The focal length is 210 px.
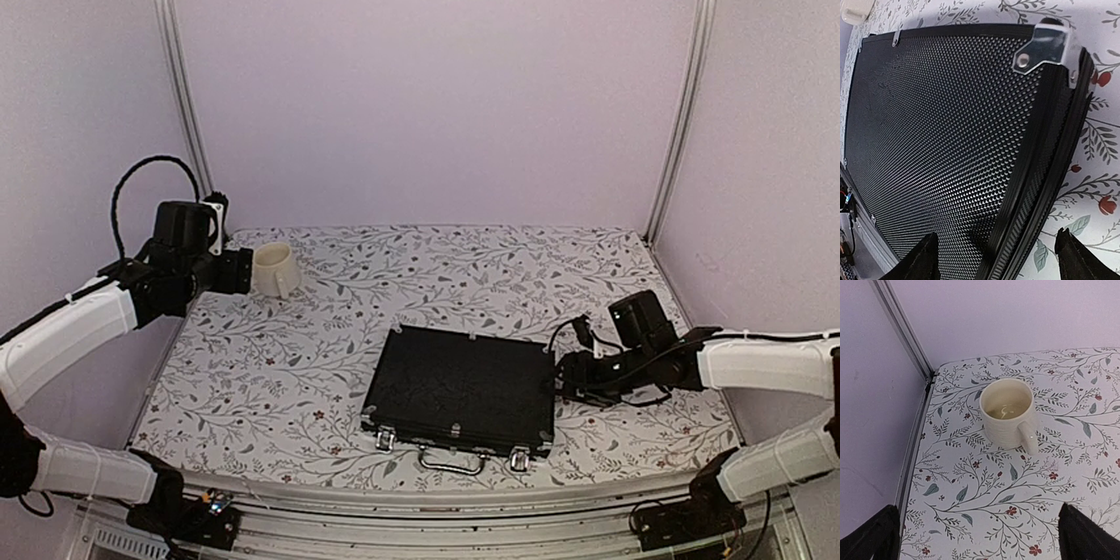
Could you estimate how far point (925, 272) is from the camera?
0.077 m

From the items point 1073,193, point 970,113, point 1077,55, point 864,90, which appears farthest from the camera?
point 864,90

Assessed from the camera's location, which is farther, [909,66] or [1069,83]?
[909,66]

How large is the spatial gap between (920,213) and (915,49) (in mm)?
114

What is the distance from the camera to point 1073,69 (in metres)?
0.074

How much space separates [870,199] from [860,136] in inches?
2.85

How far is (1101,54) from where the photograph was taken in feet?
0.352

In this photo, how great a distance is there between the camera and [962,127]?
0.337 feet

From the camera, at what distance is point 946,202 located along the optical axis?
4.34 inches

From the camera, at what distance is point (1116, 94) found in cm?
10.3

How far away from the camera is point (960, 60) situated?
10.5 cm

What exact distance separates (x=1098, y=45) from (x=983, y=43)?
76 mm

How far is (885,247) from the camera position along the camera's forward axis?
352 mm

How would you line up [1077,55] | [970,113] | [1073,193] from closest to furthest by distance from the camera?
[1077,55], [970,113], [1073,193]

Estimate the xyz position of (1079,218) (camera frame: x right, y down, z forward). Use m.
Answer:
(0.065, 0.052, 0.120)

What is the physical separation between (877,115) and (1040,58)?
0.153m

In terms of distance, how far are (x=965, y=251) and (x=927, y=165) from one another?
0.180 ft

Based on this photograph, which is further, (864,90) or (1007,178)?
(864,90)

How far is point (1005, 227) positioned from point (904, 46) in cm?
14.6

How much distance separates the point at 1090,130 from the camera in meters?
0.116

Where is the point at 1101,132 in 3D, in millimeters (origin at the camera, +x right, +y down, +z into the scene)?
(74, -4, 111)

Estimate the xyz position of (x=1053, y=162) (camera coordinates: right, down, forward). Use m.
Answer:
(0.033, 0.010, 0.088)

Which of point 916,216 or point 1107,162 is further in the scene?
point 916,216
